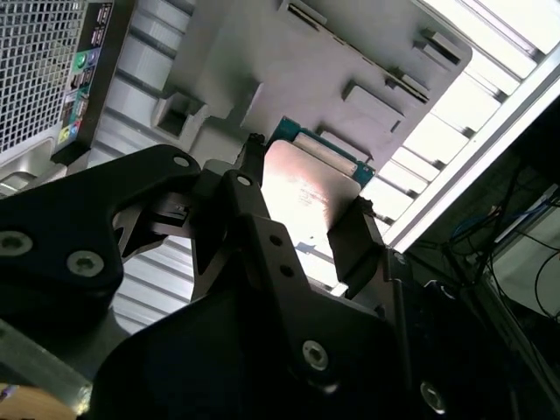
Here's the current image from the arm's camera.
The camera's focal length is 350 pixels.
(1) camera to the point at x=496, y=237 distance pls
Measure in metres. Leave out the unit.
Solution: 1.133
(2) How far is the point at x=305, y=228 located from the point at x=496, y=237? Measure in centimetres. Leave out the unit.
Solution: 120.9
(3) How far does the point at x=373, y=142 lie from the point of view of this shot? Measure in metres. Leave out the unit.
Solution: 0.331
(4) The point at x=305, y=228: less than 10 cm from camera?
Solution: no
